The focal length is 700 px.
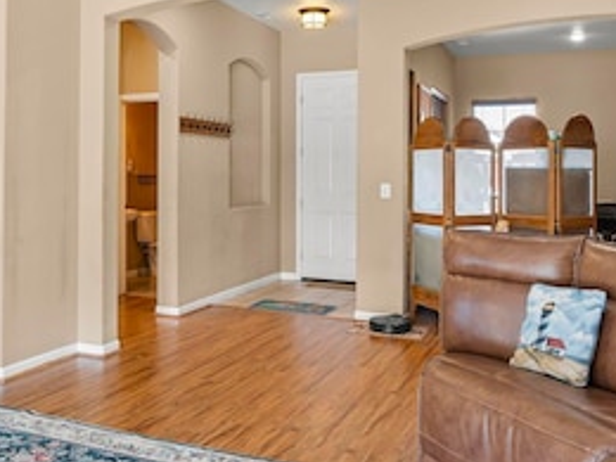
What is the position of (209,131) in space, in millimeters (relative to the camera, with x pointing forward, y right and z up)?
(6657, -965, 965)

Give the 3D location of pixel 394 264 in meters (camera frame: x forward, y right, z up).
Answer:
(6.19, 0.70, -0.26)

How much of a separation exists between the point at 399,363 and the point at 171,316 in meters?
2.23

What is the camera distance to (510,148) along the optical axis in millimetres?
5851

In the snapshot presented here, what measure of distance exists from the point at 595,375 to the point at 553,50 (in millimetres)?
7360

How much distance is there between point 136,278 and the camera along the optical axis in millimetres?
8177

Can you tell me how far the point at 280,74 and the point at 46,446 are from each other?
19.2 ft

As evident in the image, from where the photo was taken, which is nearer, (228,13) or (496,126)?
(228,13)

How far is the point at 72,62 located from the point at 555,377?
361 centimetres

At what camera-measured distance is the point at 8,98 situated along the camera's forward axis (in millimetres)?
4132

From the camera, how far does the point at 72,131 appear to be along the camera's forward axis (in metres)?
4.76

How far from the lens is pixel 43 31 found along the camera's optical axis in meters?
4.40

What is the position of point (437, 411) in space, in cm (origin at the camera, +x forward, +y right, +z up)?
(283, 47, -67)

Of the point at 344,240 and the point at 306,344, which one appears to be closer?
the point at 306,344

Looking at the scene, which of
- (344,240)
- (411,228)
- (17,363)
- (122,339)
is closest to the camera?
(17,363)

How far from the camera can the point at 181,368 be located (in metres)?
4.63

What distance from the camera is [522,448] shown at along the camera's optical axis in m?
2.44

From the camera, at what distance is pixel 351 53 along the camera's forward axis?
26.3 ft

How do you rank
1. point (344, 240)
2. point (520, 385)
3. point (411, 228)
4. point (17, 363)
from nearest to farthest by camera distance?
point (520, 385)
point (17, 363)
point (411, 228)
point (344, 240)

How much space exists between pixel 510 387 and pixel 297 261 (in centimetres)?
582

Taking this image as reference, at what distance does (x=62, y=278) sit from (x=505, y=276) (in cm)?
299

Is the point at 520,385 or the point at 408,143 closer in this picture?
the point at 520,385

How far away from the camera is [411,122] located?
255 inches
